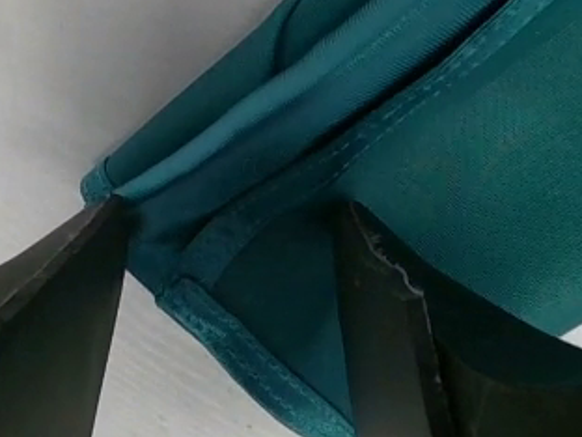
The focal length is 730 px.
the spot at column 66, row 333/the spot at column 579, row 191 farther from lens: spot at column 579, row 191
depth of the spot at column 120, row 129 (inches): 6
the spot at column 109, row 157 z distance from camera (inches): 6
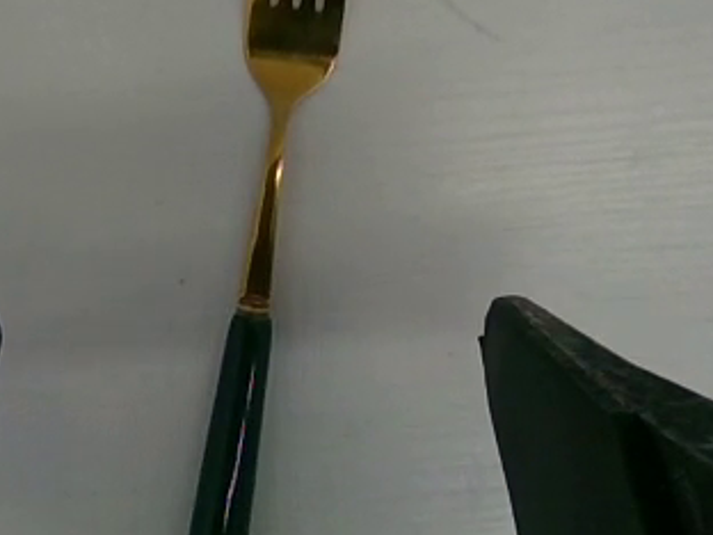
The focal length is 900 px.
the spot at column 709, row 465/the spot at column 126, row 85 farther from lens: spot at column 126, row 85
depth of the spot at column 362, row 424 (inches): 9
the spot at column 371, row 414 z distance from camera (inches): 9
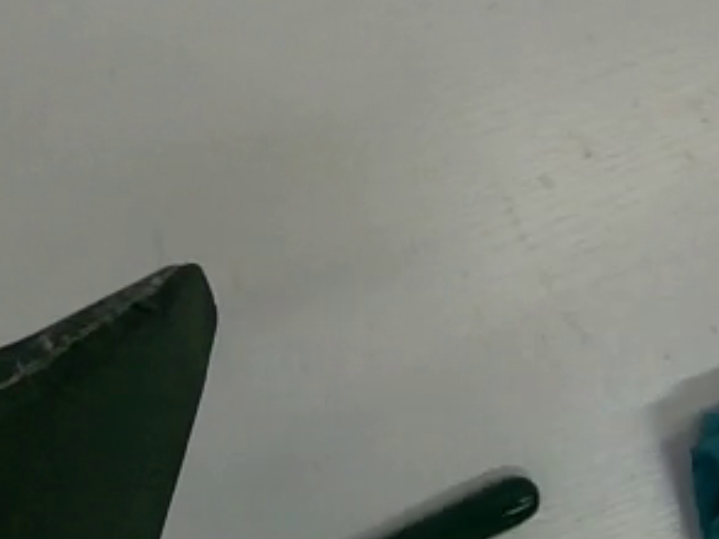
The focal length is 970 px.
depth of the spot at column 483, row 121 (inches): 12
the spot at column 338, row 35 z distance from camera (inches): 13
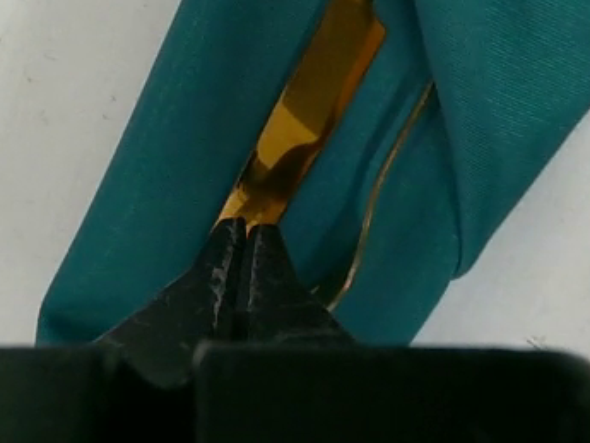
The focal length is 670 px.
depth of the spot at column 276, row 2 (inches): 6
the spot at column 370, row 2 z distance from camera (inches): 6
